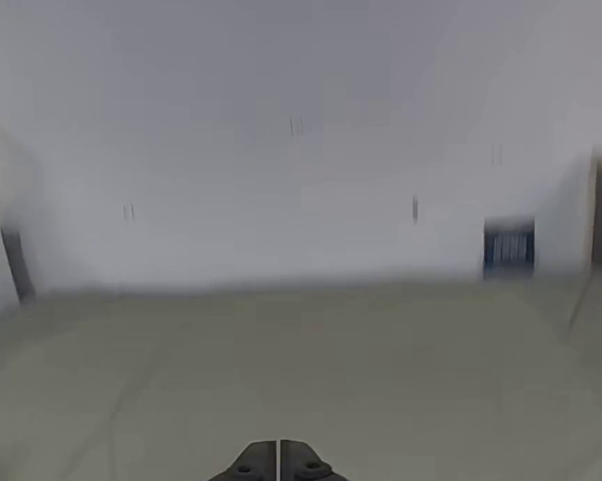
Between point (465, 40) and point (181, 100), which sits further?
point (181, 100)

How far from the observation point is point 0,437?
0.52 metres

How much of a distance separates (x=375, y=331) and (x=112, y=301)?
859 mm

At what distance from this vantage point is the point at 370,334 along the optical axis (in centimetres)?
82.0

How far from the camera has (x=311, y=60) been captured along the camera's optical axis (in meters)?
1.14

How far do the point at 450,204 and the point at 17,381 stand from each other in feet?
4.19

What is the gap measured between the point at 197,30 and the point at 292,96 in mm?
394

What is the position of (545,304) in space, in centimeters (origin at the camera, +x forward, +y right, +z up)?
(82.7, 58.8, -14.0)

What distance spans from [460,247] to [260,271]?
0.66 m

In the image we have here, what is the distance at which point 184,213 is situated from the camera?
131.1 centimetres

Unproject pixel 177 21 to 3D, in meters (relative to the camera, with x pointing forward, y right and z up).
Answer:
(1.156, -0.395, 0.738)

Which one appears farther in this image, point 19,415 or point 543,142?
point 543,142

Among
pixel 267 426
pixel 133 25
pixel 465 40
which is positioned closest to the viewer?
pixel 267 426

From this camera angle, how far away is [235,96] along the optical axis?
1197 millimetres

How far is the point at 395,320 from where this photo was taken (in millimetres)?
876

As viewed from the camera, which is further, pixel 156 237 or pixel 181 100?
pixel 156 237

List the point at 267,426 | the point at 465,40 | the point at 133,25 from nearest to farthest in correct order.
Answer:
1. the point at 267,426
2. the point at 465,40
3. the point at 133,25

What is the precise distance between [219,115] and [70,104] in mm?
616

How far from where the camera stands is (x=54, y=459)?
477 mm

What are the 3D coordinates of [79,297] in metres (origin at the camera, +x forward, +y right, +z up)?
(1.269, -0.794, -0.191)

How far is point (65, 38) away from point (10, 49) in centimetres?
32.8

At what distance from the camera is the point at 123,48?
1.20 meters

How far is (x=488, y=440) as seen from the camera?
0.47m
